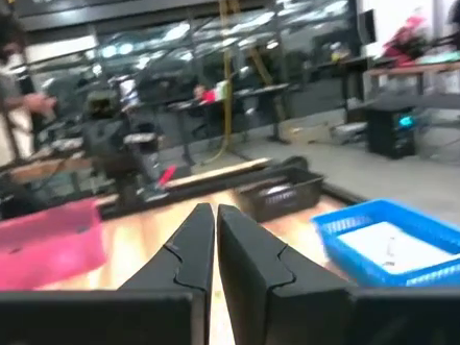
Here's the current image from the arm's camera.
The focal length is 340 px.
Q1. In the approach direction, what's the distance between the fingertips and the blue bin at pixel (x=457, y=271)?
A1. About 0.170 m

Q2. The blue bin at pixel (x=457, y=271): lateral and vertical shift needed to align the TCP?
A2. 0.248 m right; 0.154 m down

